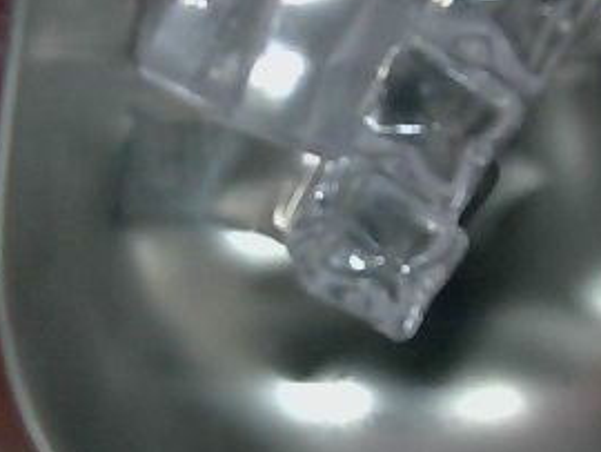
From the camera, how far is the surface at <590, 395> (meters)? Approximately 0.114 meters
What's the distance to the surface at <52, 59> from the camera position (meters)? Approximately 0.109 meters
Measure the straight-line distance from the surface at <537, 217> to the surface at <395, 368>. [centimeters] Approximately 2.4 centimeters
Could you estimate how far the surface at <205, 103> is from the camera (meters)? Approximately 0.112 meters
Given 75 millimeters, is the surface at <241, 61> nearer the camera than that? No
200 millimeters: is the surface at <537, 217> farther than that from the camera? No
